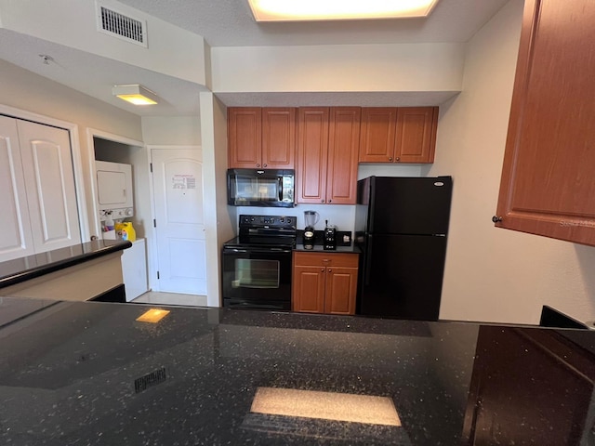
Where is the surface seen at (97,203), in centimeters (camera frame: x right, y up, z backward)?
(-210, 20, -253)

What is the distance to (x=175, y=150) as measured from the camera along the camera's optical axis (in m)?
3.07

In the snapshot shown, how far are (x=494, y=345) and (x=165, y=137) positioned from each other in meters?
3.57

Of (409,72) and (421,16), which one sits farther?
(409,72)

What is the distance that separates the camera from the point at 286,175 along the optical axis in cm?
252

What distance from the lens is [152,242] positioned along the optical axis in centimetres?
325

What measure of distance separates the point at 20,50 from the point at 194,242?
2.17 metres

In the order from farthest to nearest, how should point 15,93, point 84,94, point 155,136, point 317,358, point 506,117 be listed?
point 155,136 > point 84,94 > point 15,93 > point 506,117 > point 317,358

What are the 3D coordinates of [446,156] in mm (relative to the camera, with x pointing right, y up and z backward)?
(1357, 604, -2191)

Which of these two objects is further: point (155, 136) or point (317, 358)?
point (155, 136)

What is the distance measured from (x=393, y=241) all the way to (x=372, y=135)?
1126 mm

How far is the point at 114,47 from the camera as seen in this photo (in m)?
1.67

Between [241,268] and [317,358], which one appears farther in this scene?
[241,268]

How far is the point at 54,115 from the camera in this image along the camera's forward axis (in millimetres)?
2111

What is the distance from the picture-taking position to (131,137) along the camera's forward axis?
2908 millimetres

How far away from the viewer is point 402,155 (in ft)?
8.14

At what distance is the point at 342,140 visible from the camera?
251cm

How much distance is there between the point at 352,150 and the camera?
252 cm

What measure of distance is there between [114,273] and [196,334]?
0.98m

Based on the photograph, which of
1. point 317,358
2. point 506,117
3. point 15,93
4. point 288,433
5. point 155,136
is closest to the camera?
point 288,433

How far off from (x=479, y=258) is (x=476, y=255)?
0.04 metres

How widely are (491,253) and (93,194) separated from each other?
11.6 ft

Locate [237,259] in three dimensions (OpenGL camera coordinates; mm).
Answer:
(-608, -373, -2445)
